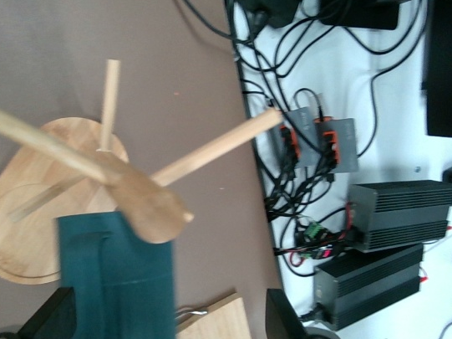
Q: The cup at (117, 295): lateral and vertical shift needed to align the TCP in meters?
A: Left by 0.027 m / up by 0.006 m
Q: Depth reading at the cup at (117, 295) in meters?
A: ~0.166 m
